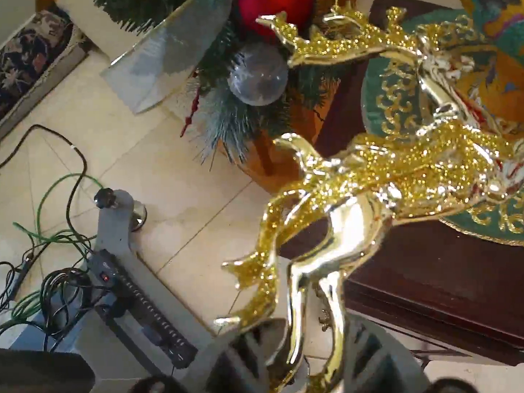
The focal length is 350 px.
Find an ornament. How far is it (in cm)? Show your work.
Position in the image: (260, 70)
Edges: (249, 104), (269, 44)
Size in pixels = sqrt((269 - 249)^2 + (104 - 44)^2) = 63 px
Actual size ≈ 7.7 cm
Distance = focal length * actual size / size in pixels = 350 * 7.7 / 63 = 42.8 cm
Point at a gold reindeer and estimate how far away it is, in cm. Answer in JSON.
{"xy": [457, 163], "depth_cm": 11.5}
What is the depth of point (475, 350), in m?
0.415
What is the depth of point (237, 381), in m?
0.087
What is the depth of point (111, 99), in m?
1.245
